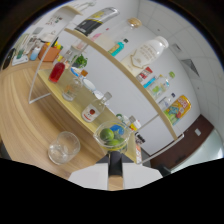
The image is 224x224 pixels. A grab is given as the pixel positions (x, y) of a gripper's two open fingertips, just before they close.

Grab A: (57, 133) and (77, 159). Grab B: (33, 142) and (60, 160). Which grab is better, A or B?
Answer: A

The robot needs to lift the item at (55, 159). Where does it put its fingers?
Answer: [[54, 135], [77, 158]]

